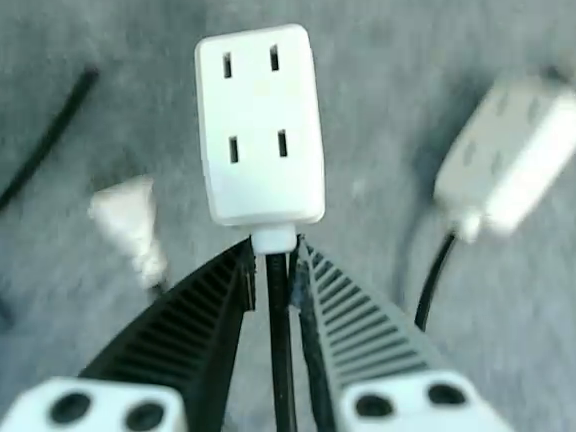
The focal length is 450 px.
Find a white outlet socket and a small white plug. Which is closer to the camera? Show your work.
White outlet socket: at (261, 132), depth ≈ 11.1 cm
Small white plug: at (127, 223), depth ≈ 18.8 cm
Comparison: 11.1 < 18.8
Closer: white outlet socket
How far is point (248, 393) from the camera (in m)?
0.198
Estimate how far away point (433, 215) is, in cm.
16.9
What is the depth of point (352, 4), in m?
0.167
